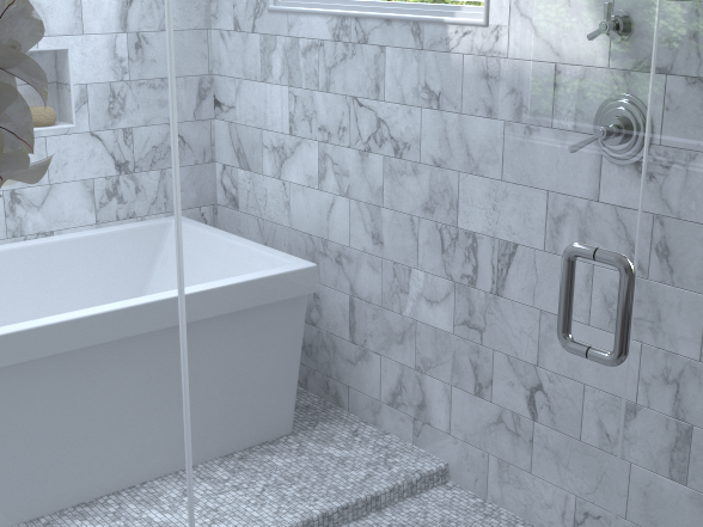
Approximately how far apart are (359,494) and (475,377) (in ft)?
2.15

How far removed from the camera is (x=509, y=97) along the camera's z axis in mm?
4411

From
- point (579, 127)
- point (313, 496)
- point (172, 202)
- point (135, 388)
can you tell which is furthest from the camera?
point (172, 202)

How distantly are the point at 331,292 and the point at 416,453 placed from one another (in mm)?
840

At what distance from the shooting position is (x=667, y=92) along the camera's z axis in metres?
4.30

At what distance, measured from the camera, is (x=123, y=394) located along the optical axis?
3995mm

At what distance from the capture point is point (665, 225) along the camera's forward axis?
4.12 meters

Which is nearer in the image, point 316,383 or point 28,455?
point 28,455

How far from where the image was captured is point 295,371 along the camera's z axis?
4253mm

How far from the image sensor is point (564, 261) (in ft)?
10.9

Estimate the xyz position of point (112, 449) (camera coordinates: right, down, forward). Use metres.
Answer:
(-0.89, 0.69, 3.92)

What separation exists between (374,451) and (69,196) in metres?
1.91

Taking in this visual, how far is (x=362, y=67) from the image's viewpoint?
187 inches

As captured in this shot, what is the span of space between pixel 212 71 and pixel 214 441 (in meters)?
2.05

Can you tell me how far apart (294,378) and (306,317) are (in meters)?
0.43

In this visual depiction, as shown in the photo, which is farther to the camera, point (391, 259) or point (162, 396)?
point (391, 259)

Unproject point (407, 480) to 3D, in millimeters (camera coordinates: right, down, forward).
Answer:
(205, 802, 3892)

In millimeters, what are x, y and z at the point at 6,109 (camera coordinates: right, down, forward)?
(-167, -75, 514)

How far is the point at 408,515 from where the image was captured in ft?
12.4

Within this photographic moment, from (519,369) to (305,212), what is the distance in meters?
1.28

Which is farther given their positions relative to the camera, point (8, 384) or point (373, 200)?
point (373, 200)

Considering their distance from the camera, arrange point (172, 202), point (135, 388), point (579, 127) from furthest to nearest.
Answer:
point (172, 202)
point (579, 127)
point (135, 388)

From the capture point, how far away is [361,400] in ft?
14.2
